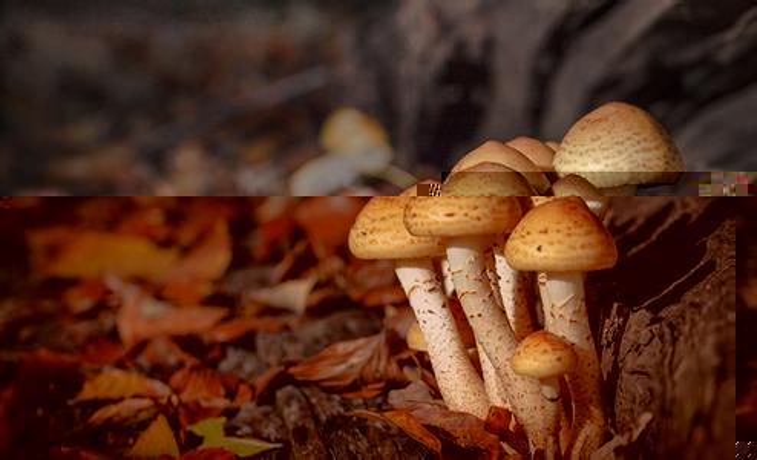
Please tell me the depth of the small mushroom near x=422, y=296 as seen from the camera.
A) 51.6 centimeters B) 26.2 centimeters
A
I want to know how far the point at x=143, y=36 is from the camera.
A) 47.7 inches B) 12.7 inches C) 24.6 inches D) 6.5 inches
C
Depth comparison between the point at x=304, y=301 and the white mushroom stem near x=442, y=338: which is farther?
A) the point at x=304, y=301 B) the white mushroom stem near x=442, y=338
A
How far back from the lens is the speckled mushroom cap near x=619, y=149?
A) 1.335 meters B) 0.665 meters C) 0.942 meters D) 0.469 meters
D
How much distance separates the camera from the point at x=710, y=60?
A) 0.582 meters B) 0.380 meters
A
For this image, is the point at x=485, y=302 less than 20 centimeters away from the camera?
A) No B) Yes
A
